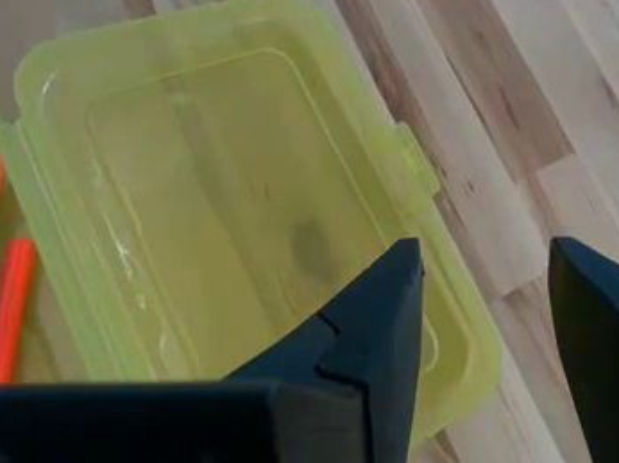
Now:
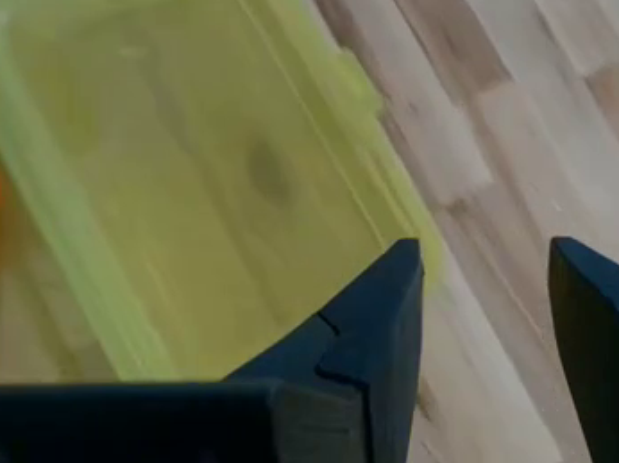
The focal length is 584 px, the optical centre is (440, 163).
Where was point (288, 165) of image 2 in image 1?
[335, 246]
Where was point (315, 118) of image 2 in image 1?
[365, 195]
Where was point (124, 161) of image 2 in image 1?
[162, 239]
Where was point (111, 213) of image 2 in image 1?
[146, 297]
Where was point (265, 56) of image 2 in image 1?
[315, 126]
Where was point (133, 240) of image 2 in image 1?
[167, 327]
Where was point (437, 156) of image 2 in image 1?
[494, 238]
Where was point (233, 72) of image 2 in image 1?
[281, 143]
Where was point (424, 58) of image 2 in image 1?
[483, 129]
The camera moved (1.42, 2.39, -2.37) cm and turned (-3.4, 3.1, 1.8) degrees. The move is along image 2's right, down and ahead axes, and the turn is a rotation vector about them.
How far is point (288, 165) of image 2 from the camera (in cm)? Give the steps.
Same point in image 1: (335, 246)
Lens distortion: small
With the camera's turn undone = (335, 246) rotated by (3.4, -3.1, -1.8) degrees = (305, 215)
Parallax in y = 215 - 165 = 50 px
Pixels from centre = 215 - 163 = 52 px
Depth = (focal length × move down - pixels from centre × move ahead) / parallax = (584 × 2.39 - 52 × (-2.37)) / 50 = (1395.76 - (-123.24)) / 50 = 1519 / 50 = 30.4 cm
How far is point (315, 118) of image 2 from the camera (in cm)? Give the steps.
Same point in image 1: (365, 195)
Lens distortion: small
With the camera's turn undone = (365, 195) rotated by (3.4, -3.1, -1.8) degrees = (333, 163)
Parallax in y = 163 - 118 = 45 px
Pixels from centre = 163 - 163 = 0 px
Depth = (focal length × move down - pixels from centre × move ahead) / parallax = (584 × 2.39 - 0 × (-2.37)) / 45 = (1395.76 - 0) / 45 = 1395.76 / 45 = 31.0 cm
